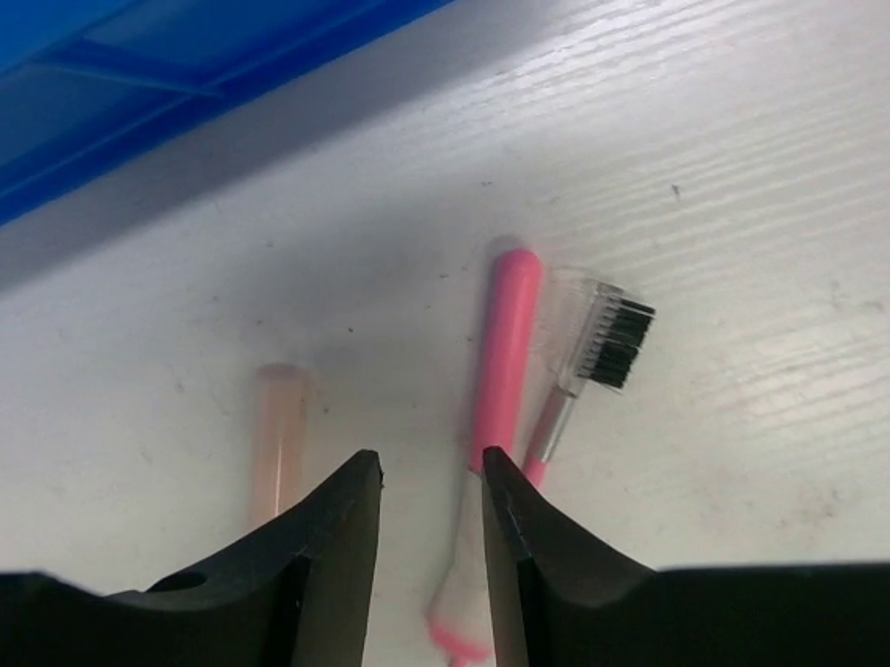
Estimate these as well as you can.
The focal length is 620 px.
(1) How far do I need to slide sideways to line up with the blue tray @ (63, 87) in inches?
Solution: 2.0 inches to the left.
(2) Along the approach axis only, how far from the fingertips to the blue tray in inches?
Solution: 0.3 inches.
